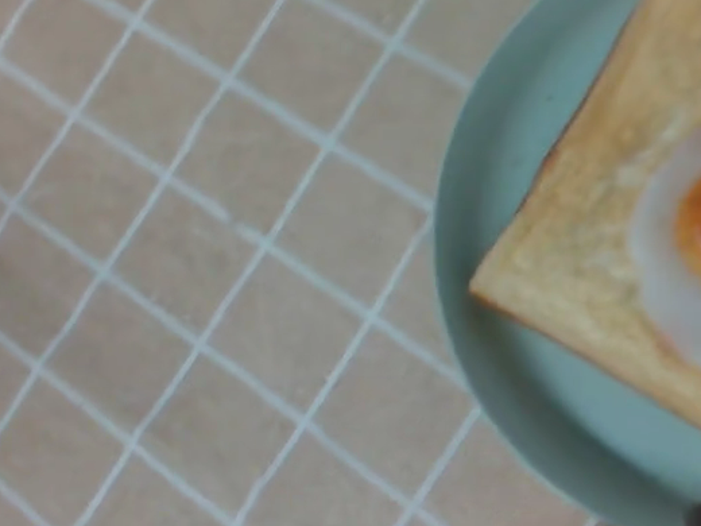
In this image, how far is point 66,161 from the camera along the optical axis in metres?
0.460

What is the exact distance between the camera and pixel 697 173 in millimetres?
305

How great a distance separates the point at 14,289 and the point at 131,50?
0.094 m

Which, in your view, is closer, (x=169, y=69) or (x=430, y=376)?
(x=430, y=376)

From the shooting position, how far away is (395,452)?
37.1 centimetres

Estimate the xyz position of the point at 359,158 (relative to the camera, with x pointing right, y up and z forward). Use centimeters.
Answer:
(0.3, 3.4, 40.3)

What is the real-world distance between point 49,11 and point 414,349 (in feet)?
0.669

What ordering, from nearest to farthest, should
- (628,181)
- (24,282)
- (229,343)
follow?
(628,181) → (229,343) → (24,282)

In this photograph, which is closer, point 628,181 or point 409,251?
point 628,181

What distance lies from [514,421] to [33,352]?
0.610 feet

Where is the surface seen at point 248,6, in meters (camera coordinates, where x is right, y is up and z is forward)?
(-0.034, 0.089, 0.439)

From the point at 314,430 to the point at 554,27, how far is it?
0.144m

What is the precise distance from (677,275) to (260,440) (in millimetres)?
153

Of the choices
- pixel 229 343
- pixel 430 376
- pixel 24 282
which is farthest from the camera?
pixel 24 282

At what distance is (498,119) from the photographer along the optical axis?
371mm

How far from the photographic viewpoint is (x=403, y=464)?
0.369m

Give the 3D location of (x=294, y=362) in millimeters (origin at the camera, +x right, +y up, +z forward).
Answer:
(-18, -32, 396)

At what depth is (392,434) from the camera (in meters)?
0.373

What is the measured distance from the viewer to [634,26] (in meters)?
0.336

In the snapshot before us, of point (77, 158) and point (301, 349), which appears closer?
point (301, 349)

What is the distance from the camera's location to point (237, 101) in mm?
431

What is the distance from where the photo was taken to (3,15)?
19.32 inches

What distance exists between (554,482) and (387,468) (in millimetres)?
63
